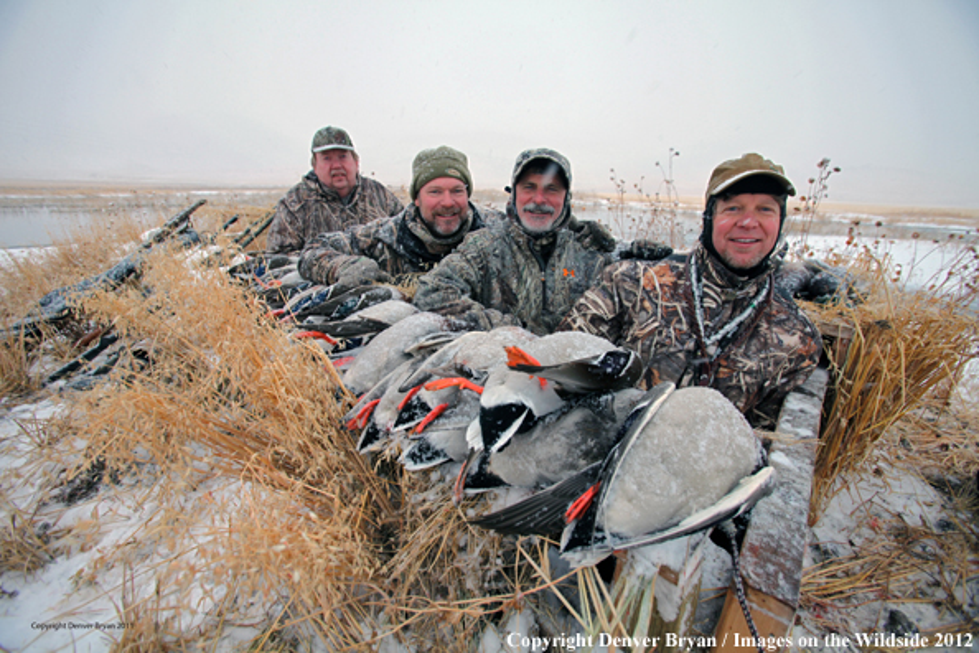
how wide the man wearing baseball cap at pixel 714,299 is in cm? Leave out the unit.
60.9
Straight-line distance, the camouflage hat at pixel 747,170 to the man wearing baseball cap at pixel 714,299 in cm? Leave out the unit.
34.4
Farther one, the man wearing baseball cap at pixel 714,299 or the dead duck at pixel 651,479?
man wearing baseball cap
